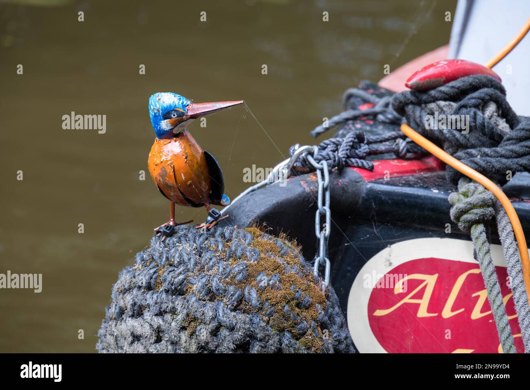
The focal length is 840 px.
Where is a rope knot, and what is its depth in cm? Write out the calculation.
Pixel: (471, 204)
Edges: (468, 231), (473, 181)
Apparent span = √((473 - 468)² + (231 - 181)²) = 50 px
Real span ≈ 7.9 cm
Depth = focal length · real span / apparent span = 840 · 7.9 / 50 = 132.7 cm
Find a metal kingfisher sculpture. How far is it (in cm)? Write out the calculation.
Pixel: (184, 159)
Edges: (174, 93), (196, 227)
Apparent span = √((196 - 174)² + (227 - 93)²) = 136 px
Real span ≈ 19.3 cm
Depth = focal length · real span / apparent span = 840 · 19.3 / 136 = 119.2 cm
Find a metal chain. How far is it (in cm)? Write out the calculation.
Pixel: (321, 201)
Edges: (290, 157), (329, 281)
Apparent span = √((329 - 290)² + (281 - 157)²) = 130 px
Real span ≈ 20.4 cm
Depth = focal length · real span / apparent span = 840 · 20.4 / 130 = 131.8 cm
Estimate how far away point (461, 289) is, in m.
1.334
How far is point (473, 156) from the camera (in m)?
1.376
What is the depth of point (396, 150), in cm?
151.9
